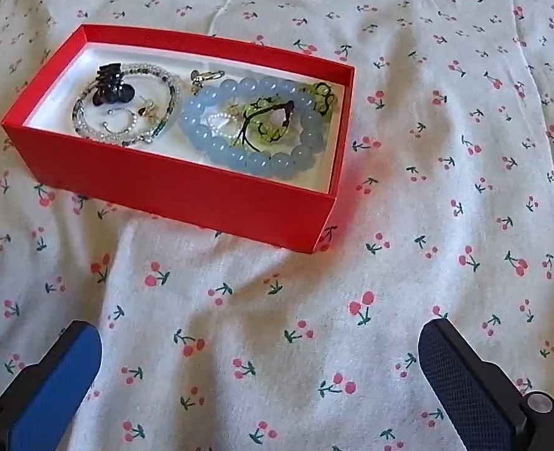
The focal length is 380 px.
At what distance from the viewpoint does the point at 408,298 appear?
191 millimetres

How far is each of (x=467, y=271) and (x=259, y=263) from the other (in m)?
0.121

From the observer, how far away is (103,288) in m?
0.190

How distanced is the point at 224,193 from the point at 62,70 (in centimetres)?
13.8

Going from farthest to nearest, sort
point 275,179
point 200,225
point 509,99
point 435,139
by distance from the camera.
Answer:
point 509,99, point 435,139, point 200,225, point 275,179

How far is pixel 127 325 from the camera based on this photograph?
0.183m

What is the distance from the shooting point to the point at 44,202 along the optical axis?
206 mm

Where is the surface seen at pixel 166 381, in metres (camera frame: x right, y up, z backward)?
(-0.054, -0.078, -0.174)

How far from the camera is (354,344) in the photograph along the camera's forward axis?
181 millimetres

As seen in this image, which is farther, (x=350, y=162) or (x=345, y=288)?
(x=350, y=162)

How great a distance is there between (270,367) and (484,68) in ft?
0.893

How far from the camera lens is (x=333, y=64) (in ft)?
0.651

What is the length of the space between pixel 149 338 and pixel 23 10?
1.196ft

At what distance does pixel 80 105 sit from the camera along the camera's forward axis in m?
0.191

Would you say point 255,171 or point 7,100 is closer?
point 255,171

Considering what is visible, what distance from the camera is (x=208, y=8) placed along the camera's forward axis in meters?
0.282

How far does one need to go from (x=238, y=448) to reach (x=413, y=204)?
6.32 inches

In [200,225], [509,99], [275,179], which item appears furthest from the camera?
[509,99]

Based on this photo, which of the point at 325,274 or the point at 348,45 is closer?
the point at 325,274

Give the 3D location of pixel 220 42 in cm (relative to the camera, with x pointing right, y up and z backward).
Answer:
(-3.2, 10.5, -19.9)

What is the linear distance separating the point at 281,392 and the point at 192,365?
0.046 m

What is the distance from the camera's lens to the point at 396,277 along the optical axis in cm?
19.4

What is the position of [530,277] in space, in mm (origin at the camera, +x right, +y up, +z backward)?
(159, -33, -199)
